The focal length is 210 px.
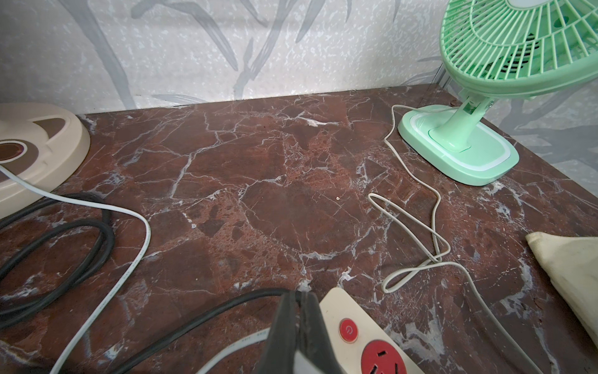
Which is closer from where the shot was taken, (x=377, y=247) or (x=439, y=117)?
(x=377, y=247)

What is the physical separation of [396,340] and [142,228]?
0.30 m

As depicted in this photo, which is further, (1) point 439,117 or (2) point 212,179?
(1) point 439,117

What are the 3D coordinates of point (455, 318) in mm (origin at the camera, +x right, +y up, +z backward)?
(170, -133, -226)

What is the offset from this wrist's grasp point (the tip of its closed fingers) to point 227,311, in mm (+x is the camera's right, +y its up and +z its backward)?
(-69, -64, -110)

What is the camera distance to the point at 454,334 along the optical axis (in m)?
0.22

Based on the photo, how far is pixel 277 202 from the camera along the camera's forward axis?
292 millimetres

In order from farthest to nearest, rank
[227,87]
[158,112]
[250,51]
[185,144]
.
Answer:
[227,87] → [250,51] → [158,112] → [185,144]

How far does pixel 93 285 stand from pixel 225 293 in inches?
5.03

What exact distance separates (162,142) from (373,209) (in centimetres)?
34.3

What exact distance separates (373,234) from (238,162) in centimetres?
22.2

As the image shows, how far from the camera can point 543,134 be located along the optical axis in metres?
0.48

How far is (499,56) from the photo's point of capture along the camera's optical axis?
25.5cm

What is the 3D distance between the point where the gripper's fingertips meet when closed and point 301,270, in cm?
14.8

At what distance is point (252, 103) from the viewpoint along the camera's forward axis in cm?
43.5

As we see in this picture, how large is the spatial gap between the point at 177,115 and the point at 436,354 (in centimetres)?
48.4

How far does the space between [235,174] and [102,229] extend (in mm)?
159

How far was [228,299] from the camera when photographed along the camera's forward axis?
211mm

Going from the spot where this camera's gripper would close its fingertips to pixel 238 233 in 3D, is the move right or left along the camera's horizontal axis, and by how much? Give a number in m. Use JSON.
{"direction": "left", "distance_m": 0.073}

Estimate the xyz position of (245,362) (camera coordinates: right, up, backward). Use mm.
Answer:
(-46, -144, -184)

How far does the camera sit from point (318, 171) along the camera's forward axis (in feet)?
1.10

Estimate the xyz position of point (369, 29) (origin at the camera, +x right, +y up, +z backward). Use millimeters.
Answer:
(163, 333, -477)

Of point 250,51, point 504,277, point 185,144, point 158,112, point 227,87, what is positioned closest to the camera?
point 504,277

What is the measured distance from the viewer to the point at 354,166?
35.4 cm

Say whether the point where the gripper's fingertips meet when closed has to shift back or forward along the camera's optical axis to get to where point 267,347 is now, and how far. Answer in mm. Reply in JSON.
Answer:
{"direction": "back", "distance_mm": 31}

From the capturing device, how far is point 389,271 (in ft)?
0.82

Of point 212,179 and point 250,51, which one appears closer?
point 212,179
